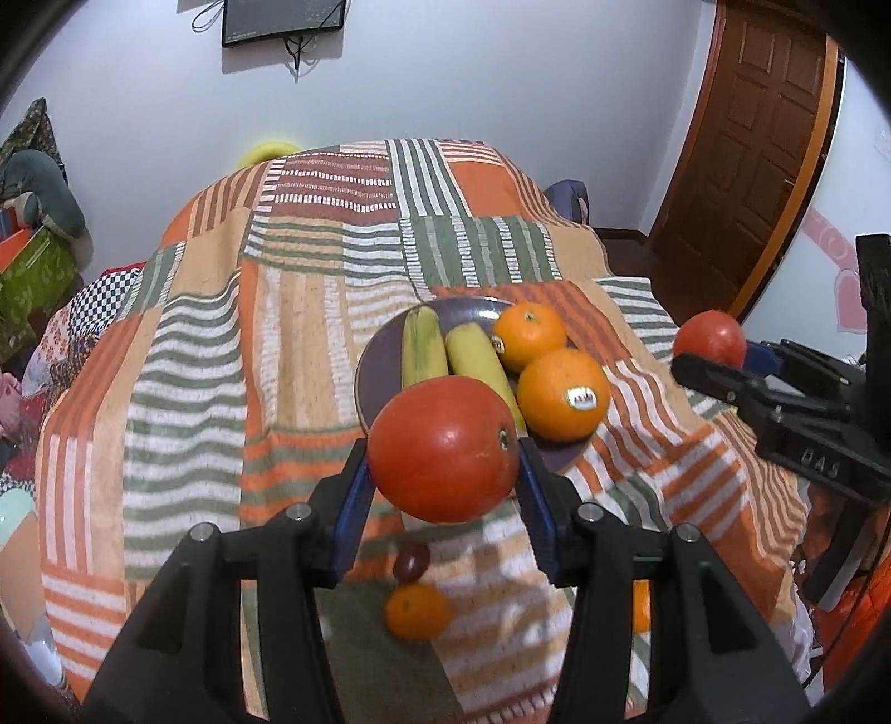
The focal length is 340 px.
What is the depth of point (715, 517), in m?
0.197
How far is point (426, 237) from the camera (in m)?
0.432
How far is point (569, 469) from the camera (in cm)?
22.4
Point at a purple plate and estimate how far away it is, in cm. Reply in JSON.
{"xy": [372, 368], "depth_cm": 26.6}
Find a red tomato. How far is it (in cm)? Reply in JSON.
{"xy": [441, 446], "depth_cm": 8.7}
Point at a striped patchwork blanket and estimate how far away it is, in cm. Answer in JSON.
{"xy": [312, 311], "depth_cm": 31.8}
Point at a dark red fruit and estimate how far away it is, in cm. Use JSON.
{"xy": [412, 558], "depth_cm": 16.7}
